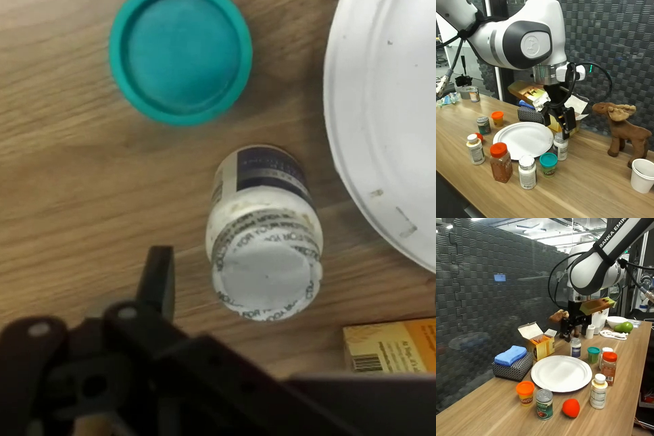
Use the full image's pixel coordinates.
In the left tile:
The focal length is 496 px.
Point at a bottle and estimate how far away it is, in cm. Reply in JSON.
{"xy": [265, 236], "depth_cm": 16.9}
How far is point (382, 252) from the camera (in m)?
0.26
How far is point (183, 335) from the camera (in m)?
0.11
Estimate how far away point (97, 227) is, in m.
0.27
